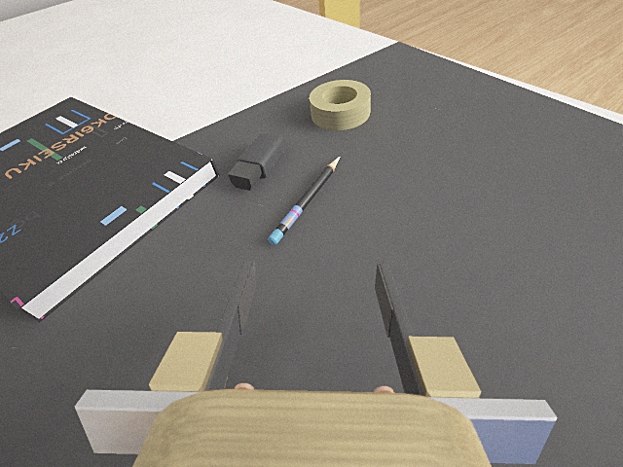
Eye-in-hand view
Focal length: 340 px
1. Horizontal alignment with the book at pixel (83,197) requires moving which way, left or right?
left
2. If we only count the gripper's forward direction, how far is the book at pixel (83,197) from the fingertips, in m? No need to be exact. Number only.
0.10
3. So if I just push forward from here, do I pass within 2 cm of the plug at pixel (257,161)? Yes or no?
no
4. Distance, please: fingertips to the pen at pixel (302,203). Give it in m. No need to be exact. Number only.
0.09
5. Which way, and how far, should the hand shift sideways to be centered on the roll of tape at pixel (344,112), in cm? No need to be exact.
right: 2
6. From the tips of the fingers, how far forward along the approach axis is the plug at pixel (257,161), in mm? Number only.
125
